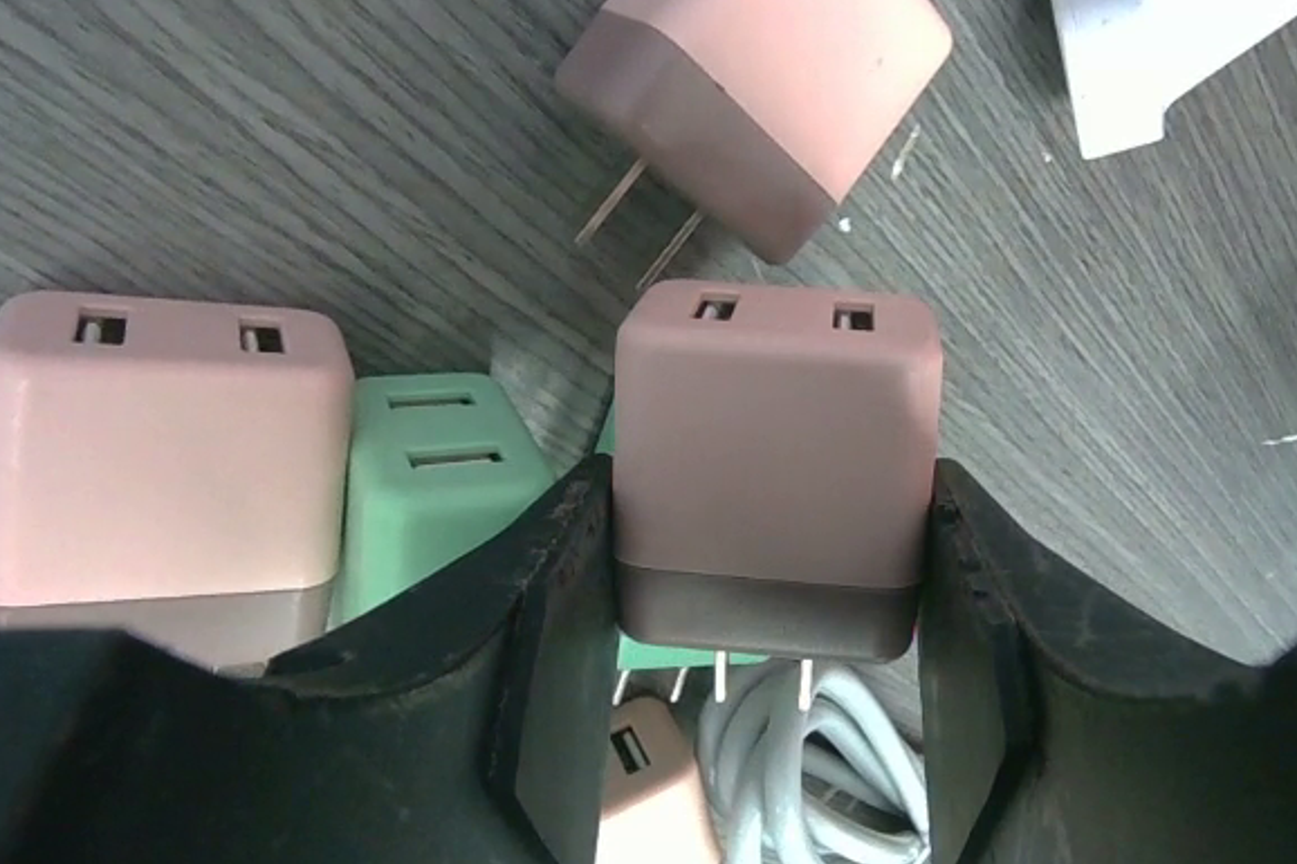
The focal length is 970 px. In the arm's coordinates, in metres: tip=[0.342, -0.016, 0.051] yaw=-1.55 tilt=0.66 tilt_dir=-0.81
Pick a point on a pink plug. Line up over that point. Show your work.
Pink plug: pixel (777, 470)
Spot straight below the gripper: (662, 385)
Offset right in the picture: about -0.010 m, ignoring height (the point only appears right of the landing spot because of the viewpoint)
Offset up in the picture: about 0.017 m, ignoring height (the point only appears below the landing spot because of the viewpoint)
Picture right, in the arm's axes = (cos(yaw), sin(yaw)) = (cos(-1.55), sin(-1.55)) = (0.021, -1.000)
Picture up, in the arm's axes = (-sin(yaw), cos(yaw)) = (1.000, 0.021)
Move = offset right * picture right + offset up * picture up = -0.010 * (0.021, -1.000) + 0.017 * (1.000, 0.021) = (0.017, 0.010) m
New position = tip + move = (0.342, -0.016) + (0.017, 0.010) = (0.359, -0.006) m
Length of the move = sqrt(0.017^2 + 0.010^2) = 0.01972 m
Lined up to begin with (within 0.02 m)? 0.01972 < 0.02, so yes
